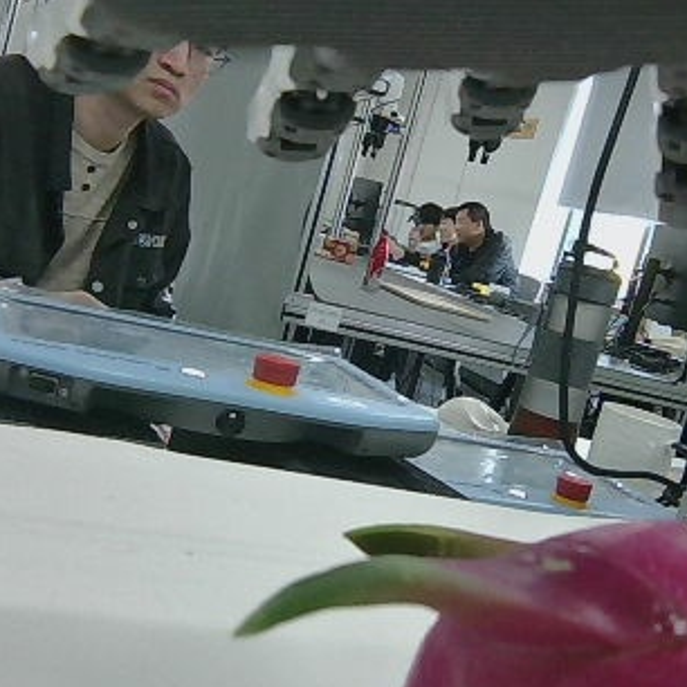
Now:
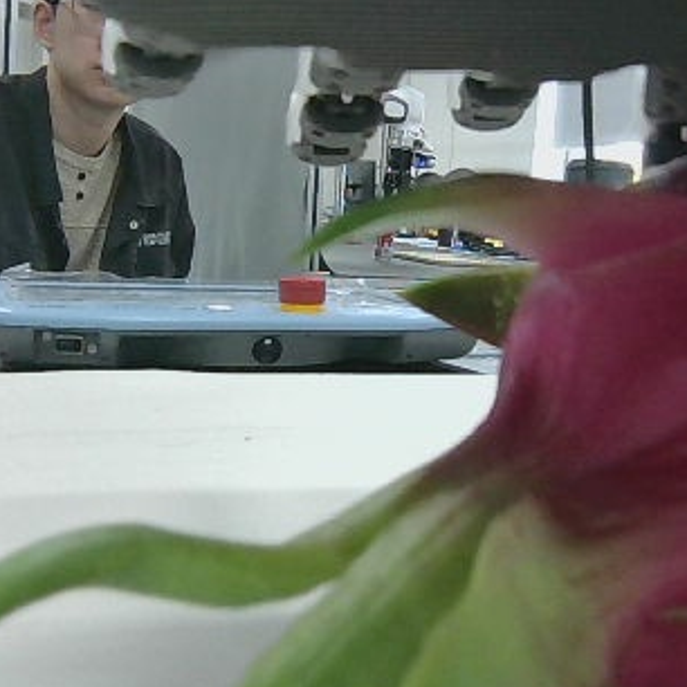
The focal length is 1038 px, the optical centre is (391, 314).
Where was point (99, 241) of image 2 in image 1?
[96, 233]
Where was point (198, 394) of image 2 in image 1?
[154, 480]
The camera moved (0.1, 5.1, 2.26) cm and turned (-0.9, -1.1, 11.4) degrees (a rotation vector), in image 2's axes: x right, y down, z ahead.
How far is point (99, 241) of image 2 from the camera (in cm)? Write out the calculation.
Match in image 1: (96, 233)
Lens distortion: small
Without the rotation = (96, 233) rotated by (0.9, 1.1, -11.4) degrees = (105, 275)
Disparity in y = 275 − 241 = 34 px
Pixels from centre = 275 − 314 = -39 px
Depth = (focal length × move down − pixels from centre × move ahead) ÷ disparity = (1038 × 5.1 − (-39) × 2.26) ÷ 34 = (5293.8 − (-88.14)) ÷ 34 = 5381.94 ÷ 34 = 158.3 cm
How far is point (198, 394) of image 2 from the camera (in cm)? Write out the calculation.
Match in image 1: (154, 480)
Lens distortion: small
Without the rotation = (154, 480) rotated by (0.9, 1.1, -11.4) degrees = (211, 504)
Disparity in y = 504 − 394 = 110 px
Pixels from centre = 504 − 314 = 190 px
Depth = (focal length × move down − pixels from centre × move ahead) ÷ disparity = (1038 × 5.1 − 190 × 2.26) ÷ 110 = (5293.8 − 429.4) ÷ 110 = 4864.4 ÷ 110 = 44.2 cm
